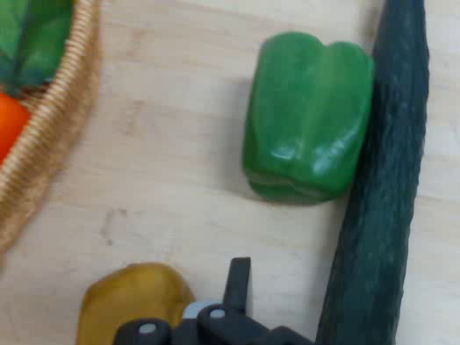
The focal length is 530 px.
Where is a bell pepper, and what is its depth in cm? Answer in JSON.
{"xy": [303, 115], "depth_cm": 25.5}
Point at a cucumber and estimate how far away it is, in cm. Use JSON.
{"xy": [379, 202], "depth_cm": 26.1}
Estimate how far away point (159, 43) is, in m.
0.330
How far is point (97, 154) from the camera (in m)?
0.304
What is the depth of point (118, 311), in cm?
24.0
